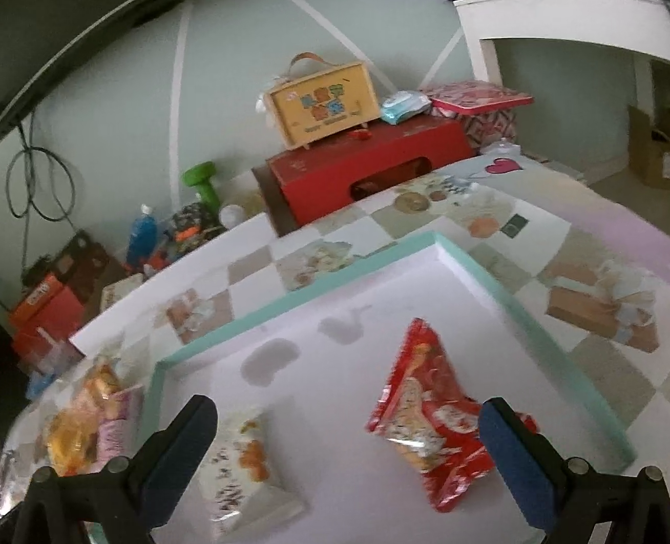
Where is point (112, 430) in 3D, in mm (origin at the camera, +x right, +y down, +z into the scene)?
(-203, 135, 205)

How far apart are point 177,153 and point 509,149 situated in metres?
0.68

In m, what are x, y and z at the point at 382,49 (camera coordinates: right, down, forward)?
(0.103, -0.521, 0.596)

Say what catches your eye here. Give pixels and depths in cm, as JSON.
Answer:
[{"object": "tray", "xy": [476, 320], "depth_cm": 20.9}]

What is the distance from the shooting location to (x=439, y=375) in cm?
13.4

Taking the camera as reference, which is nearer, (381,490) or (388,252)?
(381,490)

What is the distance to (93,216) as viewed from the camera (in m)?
0.58

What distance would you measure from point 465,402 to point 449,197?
0.27 metres

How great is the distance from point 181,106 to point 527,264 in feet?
2.22

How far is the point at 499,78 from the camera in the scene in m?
0.58

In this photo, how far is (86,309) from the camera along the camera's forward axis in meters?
0.47

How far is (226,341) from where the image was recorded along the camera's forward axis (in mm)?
268

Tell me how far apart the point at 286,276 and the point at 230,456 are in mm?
200

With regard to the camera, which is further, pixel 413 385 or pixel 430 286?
pixel 430 286

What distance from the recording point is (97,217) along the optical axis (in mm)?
589

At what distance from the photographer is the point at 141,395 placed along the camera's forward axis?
0.796ft

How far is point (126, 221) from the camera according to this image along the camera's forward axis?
623mm
